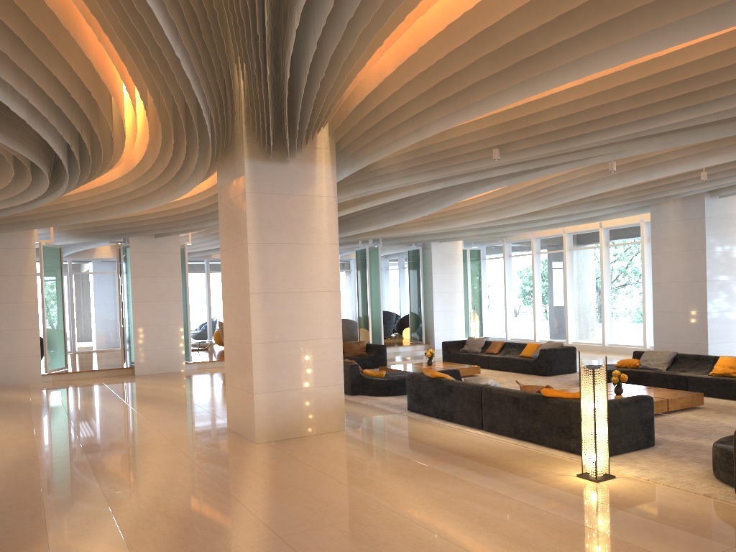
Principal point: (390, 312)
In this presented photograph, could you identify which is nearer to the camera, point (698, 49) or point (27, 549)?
point (27, 549)

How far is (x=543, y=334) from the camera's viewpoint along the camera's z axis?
20.3 meters

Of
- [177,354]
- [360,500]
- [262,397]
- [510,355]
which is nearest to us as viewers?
[360,500]

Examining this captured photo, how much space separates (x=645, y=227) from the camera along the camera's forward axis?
654 inches

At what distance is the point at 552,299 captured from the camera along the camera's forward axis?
19847 mm

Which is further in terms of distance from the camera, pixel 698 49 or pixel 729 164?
pixel 729 164

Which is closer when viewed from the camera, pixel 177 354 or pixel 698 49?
pixel 698 49

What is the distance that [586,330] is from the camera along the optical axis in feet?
61.3

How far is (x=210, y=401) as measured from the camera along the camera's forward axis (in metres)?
11.5

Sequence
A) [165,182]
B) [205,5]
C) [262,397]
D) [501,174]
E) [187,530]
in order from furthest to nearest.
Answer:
[165,182]
[501,174]
[262,397]
[187,530]
[205,5]

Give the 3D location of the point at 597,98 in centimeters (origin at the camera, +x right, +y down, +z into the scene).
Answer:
(223, -230, 685)

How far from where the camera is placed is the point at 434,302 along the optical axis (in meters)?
20.8

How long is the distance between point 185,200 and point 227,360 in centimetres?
572

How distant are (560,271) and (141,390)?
12.4 meters

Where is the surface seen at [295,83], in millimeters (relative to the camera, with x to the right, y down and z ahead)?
(-1010, -2453, 6827)

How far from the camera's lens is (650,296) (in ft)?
54.9

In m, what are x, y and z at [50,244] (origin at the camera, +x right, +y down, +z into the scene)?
(-8.45, -1.69, 15.87)

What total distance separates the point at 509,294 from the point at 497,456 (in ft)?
49.1

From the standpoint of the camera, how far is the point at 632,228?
17.1 m

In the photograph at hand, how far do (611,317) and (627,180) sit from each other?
7861 millimetres

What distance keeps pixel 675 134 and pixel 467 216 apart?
8.25 metres

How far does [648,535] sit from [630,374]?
7.19 meters

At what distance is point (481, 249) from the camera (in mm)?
22395
